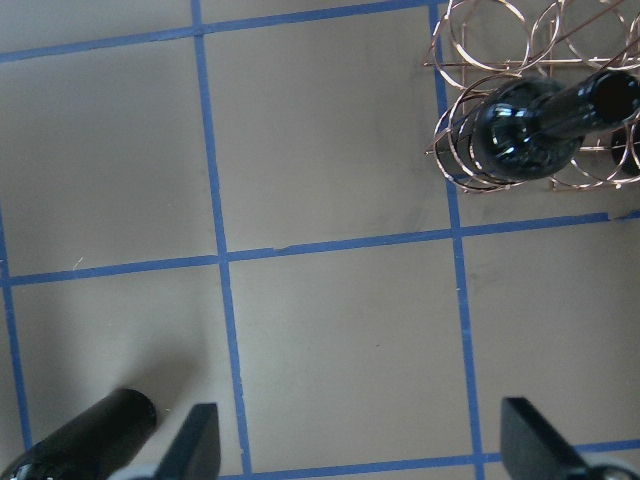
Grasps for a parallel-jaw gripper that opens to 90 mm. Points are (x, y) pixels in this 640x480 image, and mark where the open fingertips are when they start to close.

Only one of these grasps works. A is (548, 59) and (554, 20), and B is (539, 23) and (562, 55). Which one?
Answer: B

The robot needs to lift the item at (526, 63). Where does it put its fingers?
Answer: [[535, 31], [560, 57]]

